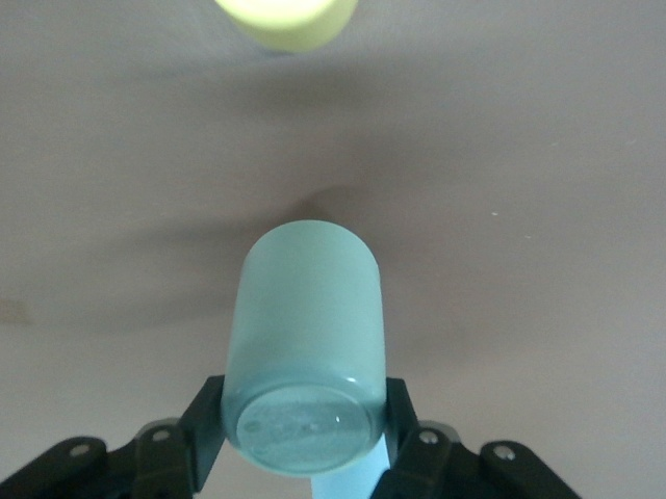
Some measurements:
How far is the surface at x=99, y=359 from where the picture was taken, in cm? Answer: 31.6 cm.
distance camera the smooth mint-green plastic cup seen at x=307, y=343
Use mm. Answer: 132 mm.
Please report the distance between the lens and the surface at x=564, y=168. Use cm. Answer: 25.7 cm.
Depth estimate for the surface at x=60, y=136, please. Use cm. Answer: 23.5 cm.
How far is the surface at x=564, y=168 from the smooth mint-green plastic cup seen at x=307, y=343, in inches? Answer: 8.6 in.
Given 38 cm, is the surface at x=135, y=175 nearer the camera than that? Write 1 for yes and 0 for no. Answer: 1
